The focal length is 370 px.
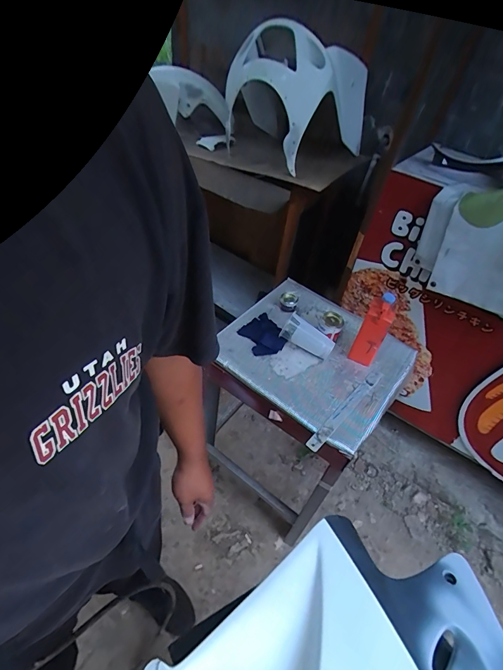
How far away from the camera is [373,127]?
1.48 metres

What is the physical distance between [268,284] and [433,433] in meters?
1.06

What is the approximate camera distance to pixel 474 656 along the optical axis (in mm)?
549

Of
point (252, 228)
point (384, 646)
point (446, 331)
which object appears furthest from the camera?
point (252, 228)

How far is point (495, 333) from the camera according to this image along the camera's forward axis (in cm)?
115.6

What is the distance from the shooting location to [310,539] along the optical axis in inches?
25.43

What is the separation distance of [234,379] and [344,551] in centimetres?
51.0

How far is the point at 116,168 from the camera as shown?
227mm

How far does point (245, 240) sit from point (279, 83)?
937 mm

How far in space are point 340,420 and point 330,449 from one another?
86mm

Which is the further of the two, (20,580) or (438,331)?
(438,331)

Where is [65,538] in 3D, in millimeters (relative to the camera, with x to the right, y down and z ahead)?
(-158, 173, 314)

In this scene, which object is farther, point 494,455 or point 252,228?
point 252,228

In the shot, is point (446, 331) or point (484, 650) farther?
point (446, 331)

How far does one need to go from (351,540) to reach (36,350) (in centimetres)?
64.6

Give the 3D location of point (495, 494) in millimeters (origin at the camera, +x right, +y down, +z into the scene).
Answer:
(995, 651, 1507)

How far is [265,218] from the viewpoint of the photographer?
5.683 ft

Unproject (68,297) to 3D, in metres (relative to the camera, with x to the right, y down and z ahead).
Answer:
(-0.109, -0.022, 0.220)

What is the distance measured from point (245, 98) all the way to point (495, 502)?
1863 millimetres

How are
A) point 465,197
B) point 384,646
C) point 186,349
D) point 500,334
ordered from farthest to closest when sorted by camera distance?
point 500,334
point 465,197
point 384,646
point 186,349

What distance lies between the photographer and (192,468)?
2.128ft

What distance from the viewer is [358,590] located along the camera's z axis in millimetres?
585

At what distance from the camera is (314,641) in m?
0.57
